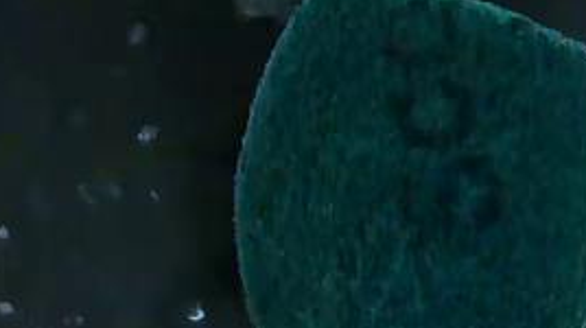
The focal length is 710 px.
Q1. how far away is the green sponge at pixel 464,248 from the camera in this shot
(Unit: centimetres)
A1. Roughly 7.6 cm

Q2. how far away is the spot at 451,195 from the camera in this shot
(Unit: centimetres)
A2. Roughly 7.7 cm

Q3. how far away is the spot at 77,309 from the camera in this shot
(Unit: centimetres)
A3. Roughly 17.4 cm

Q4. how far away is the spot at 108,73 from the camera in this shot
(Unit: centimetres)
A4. Roughly 17.4 cm

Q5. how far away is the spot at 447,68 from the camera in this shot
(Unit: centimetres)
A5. Roughly 7.8 cm

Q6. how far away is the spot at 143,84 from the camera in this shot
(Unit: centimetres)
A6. Roughly 17.4 cm

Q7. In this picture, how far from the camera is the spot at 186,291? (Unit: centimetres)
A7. Roughly 17.4 cm

